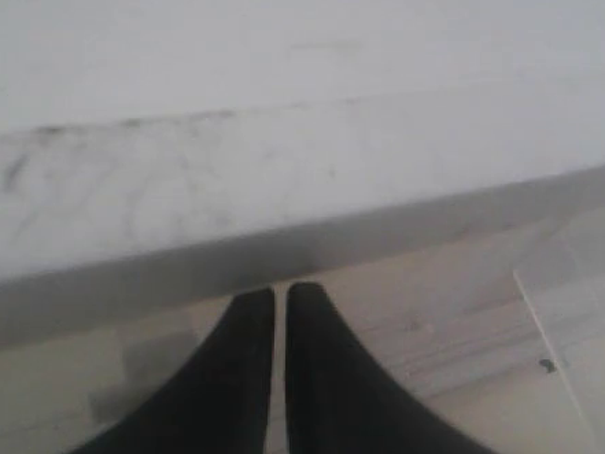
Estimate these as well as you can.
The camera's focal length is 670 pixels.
How far does the camera sit from the spot at pixel 216,399? Round it. Tell me briefly.
Seen from the camera, the spot at pixel 216,399 lies at a depth of 8 centimeters.

How far does the camera sit from the spot at pixel 332,114? Round it. Tell me briefly.
Seen from the camera, the spot at pixel 332,114 lies at a depth of 7 centimeters.

How far does the camera sit from the spot at pixel 240,394? Round it. Tell me briefly.
Seen from the camera, the spot at pixel 240,394 lies at a depth of 8 centimeters.

How far does the camera sit from the spot at pixel 198,381? Round it. Tell me briefly.
Seen from the camera, the spot at pixel 198,381 lies at a depth of 8 centimeters.

How far does the camera sit from the spot at pixel 214,388? Round it. Tell me briefly.
Seen from the camera, the spot at pixel 214,388 lies at a depth of 8 centimeters.

How far does the camera sit from the spot at pixel 269,129? Round it. Tell me briefly.
Seen from the camera, the spot at pixel 269,129 lies at a depth of 7 centimeters.

